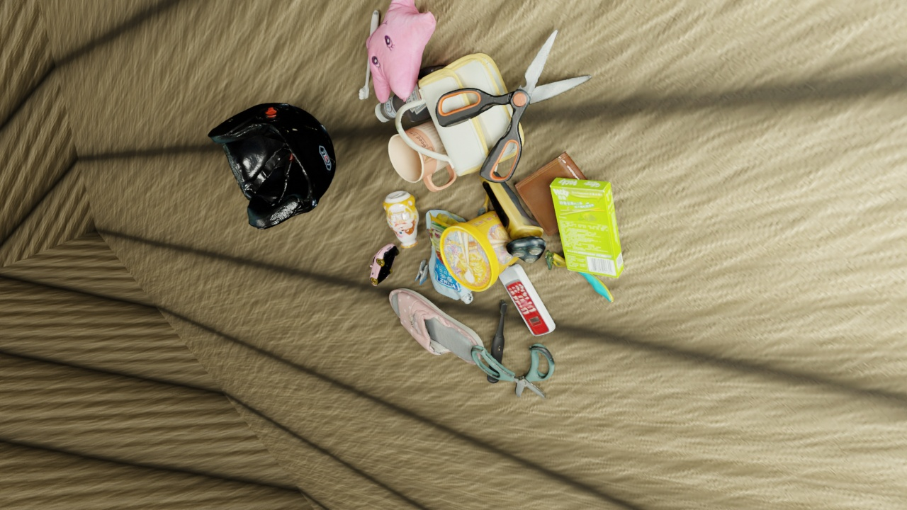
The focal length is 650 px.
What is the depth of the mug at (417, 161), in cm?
109.1
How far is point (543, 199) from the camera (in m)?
0.968
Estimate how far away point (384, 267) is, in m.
1.391
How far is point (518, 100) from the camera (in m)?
0.907
